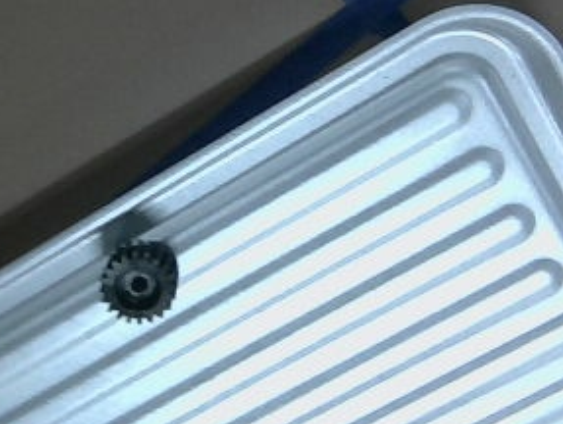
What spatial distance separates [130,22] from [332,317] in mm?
103

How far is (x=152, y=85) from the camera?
24.4cm

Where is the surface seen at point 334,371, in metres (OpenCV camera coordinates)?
(0.015, 0.047, 0.278)

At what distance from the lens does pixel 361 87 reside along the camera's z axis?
246 millimetres

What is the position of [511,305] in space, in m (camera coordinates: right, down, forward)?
(0.067, 0.027, 0.274)

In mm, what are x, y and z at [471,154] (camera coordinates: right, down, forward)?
(52, -16, 256)

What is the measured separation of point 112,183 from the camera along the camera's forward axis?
0.254m

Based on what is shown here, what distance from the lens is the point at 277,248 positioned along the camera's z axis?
262 millimetres

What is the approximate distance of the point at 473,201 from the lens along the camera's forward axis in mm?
261

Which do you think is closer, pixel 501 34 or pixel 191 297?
pixel 501 34

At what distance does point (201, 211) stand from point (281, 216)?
23 mm

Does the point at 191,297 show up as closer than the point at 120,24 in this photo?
No

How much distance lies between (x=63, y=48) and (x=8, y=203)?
0.156 feet

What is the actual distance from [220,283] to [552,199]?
3.80 inches

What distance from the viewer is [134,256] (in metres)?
0.247

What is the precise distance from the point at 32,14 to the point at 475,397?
0.171 meters

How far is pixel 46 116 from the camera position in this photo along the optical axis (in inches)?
9.66

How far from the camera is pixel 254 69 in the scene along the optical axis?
0.245m

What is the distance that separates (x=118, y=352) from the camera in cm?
27.0

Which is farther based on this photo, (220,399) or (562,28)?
(220,399)

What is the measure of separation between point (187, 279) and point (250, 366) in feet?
0.110
